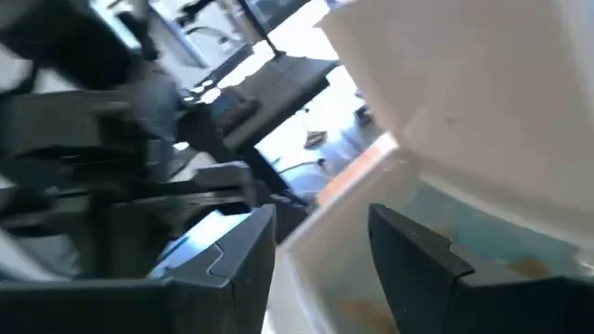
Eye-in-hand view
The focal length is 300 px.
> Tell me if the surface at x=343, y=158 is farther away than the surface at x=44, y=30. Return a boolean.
true
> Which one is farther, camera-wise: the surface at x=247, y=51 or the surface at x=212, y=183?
the surface at x=247, y=51
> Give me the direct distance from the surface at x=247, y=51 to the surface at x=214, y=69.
about 33.7 cm
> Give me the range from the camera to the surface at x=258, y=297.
about 7.8 cm
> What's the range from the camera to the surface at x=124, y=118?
about 16.9 cm
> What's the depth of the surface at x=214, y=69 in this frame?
about 272.6 cm
